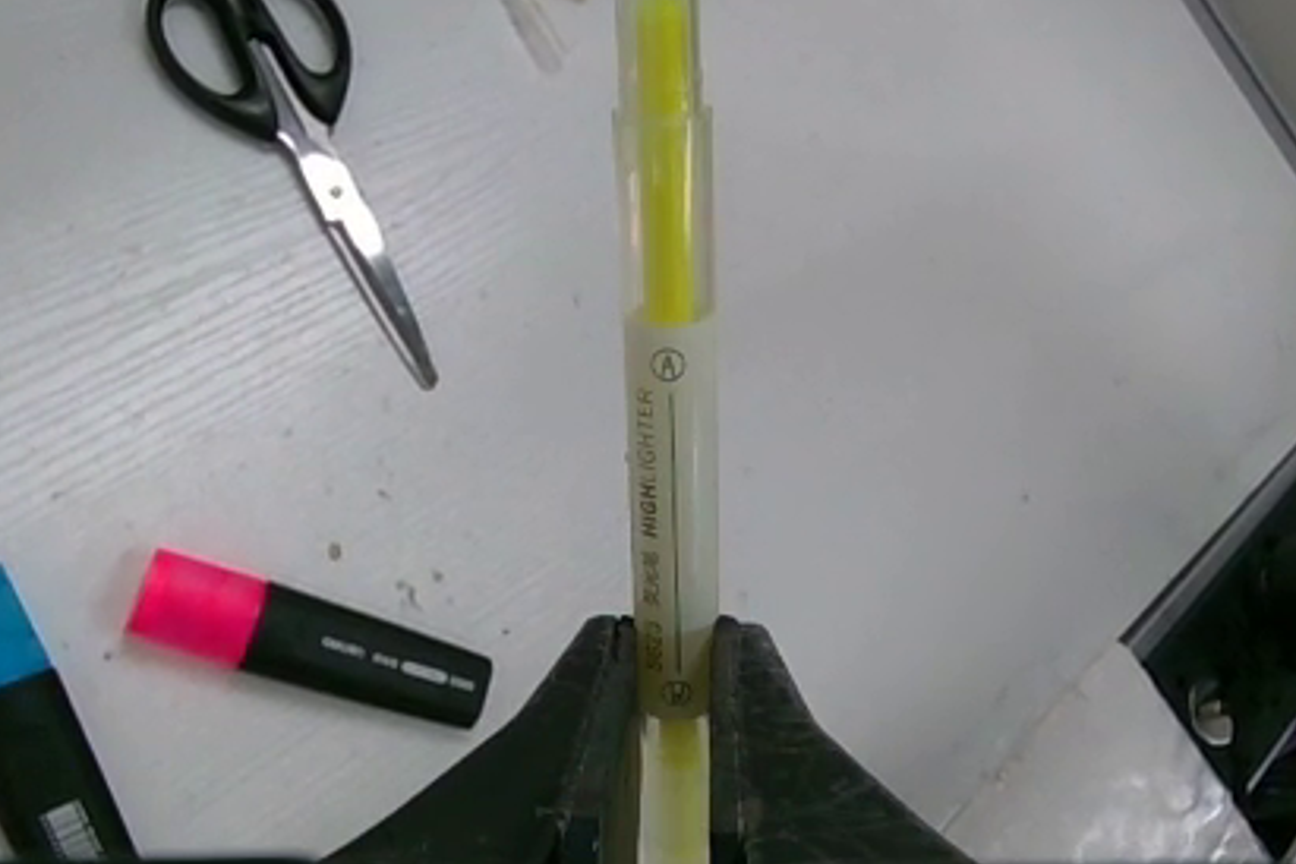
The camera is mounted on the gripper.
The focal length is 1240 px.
[request] longest dimension the pink-capped highlighter at (238,619)
[reply] 103 millimetres
[request] the pink-capped highlighter at (238,619), width
[reply] 24 millimetres
[request] How far does the yellow pen at (666,121) sit from the blue-capped highlighter at (7,704)?
[reply] 286 millimetres
[request] Pick the nearer of the yellow pen at (666,121) and the pink-capped highlighter at (238,619).
[reply] the yellow pen
[request] What is the depth value of the blue-capped highlighter at (7,704)?
[reply] 318 millimetres
